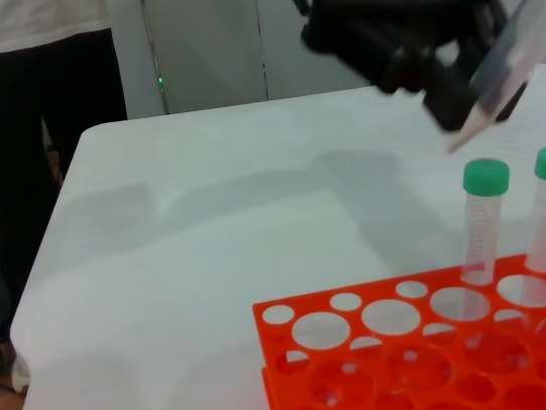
* **more distant: the spot at 501,260 or the spot at 329,323:** the spot at 329,323
* **more distant: the spot at 342,347 or the spot at 20,199:** the spot at 20,199
* **more distant: the spot at 183,211 or the spot at 299,409:** the spot at 183,211
* **the spot at 183,211 to the spot at 329,323 straight line:** 205mm
* **distance from camera to the spot at 162,87:** 2021mm
